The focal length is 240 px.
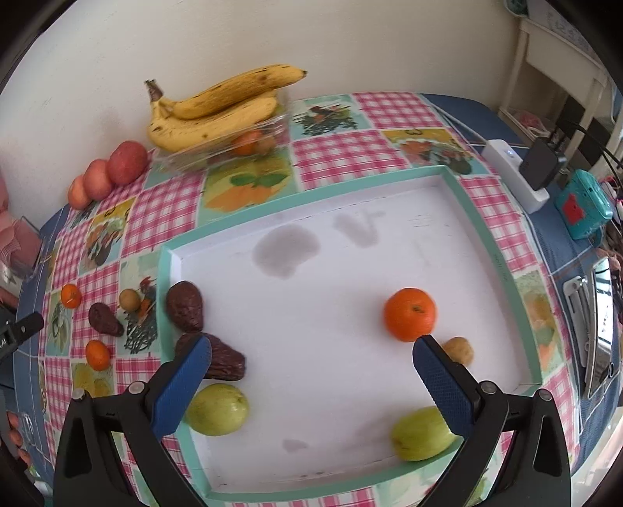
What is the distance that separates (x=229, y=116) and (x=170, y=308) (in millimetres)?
216

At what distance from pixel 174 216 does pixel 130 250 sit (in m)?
0.07

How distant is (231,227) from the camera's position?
20.7 centimetres

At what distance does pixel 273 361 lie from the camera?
17.2cm

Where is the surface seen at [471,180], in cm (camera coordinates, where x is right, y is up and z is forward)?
(18.9, 10.2, 22.1)

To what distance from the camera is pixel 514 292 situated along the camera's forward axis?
0.479ft

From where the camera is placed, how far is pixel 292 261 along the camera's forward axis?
20.3cm

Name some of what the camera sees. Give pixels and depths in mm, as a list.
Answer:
- tray [456, 189]: 192 mm

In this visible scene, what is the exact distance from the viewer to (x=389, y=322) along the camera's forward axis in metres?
0.16

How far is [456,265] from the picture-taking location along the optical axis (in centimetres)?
18.6

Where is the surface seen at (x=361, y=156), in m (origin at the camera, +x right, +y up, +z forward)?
(0.059, 0.127, 0.250)

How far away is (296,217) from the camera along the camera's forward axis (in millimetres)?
217

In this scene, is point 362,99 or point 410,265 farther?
point 362,99

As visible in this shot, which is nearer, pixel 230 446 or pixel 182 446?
pixel 182 446

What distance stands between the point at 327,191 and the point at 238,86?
0.604 feet

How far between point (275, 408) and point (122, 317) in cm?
20.0

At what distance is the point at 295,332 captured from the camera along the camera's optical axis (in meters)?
0.18

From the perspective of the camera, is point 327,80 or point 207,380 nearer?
point 207,380
